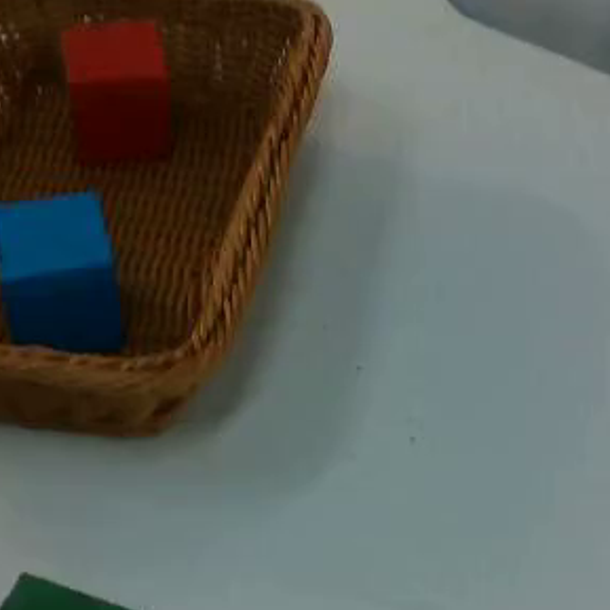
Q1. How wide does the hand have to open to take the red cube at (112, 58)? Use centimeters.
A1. Looks like 4.8 centimeters.

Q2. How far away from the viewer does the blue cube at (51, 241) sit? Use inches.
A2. Estimated at 21.7 inches.

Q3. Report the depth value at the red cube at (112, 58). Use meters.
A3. Around 0.641 meters.

